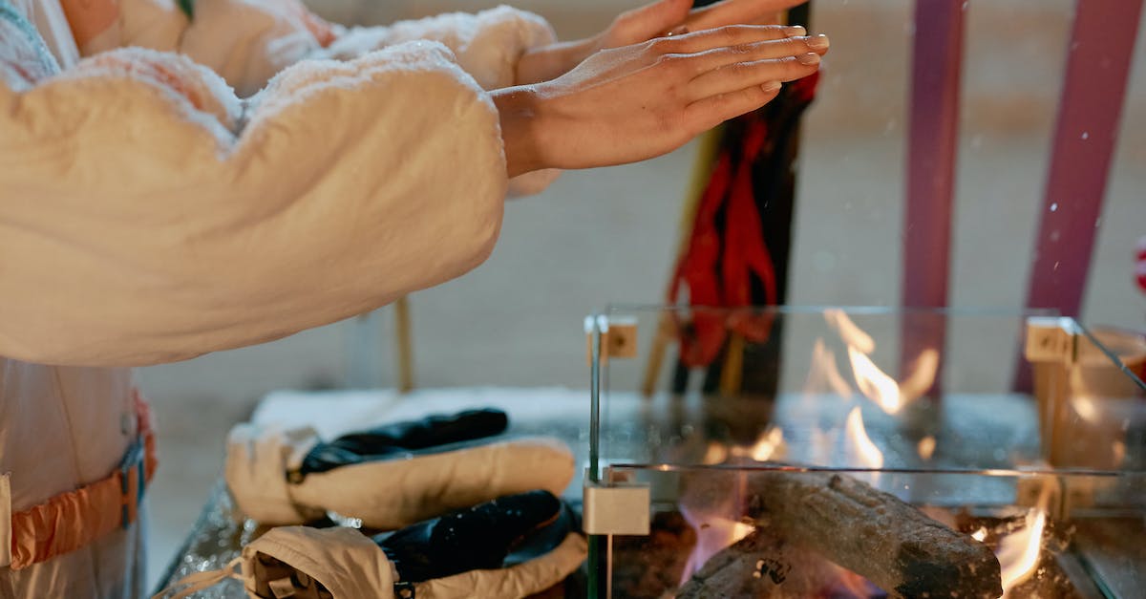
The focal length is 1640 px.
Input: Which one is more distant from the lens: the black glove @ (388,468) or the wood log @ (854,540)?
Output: black glove
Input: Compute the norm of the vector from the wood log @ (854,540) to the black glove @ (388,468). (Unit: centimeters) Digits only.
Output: 36.5
